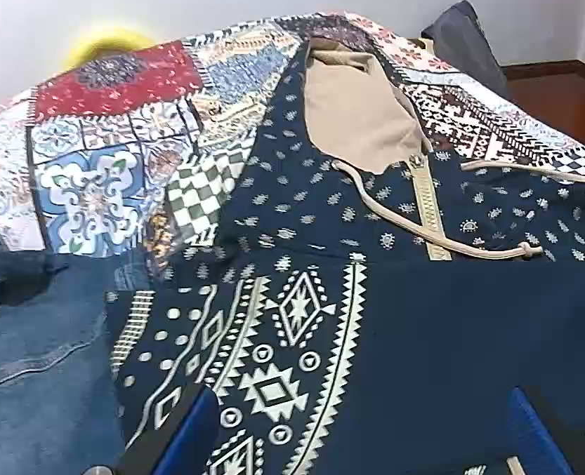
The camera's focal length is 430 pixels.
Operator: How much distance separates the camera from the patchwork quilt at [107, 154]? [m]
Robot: 0.450 metres
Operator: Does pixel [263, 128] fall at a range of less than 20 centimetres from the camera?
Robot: nope
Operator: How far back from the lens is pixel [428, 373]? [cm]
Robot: 22.3 centimetres
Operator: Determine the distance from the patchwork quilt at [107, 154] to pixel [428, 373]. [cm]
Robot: 40.2 centimetres
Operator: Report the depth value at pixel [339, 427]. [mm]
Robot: 213 millimetres
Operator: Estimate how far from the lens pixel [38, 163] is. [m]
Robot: 0.416 metres
